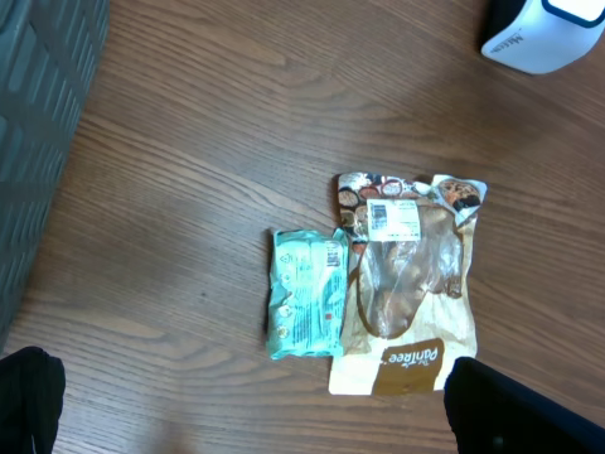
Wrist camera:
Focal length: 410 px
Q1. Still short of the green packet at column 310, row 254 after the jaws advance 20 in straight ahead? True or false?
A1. false

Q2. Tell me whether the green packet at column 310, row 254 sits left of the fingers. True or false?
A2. false

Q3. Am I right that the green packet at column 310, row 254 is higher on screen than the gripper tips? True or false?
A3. true

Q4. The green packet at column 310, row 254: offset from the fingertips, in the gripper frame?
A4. 2.1 in to the right; 4.6 in down; 10.3 in forward

